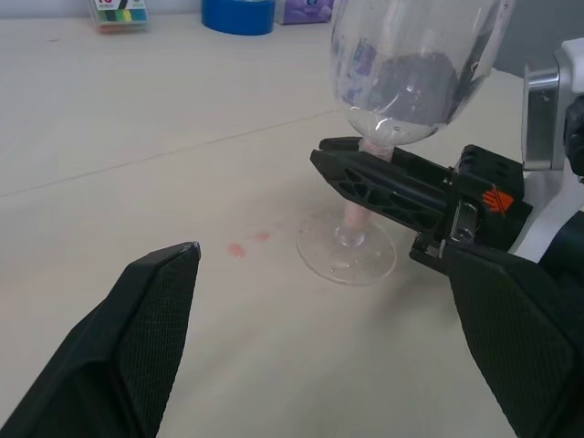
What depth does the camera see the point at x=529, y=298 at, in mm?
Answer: 66
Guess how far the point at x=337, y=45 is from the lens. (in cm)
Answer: 15.1
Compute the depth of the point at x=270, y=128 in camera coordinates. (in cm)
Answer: 34.9
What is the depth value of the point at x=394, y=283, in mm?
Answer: 224
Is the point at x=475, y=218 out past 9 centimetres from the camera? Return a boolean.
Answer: True
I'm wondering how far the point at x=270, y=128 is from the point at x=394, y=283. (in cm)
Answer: 19.8
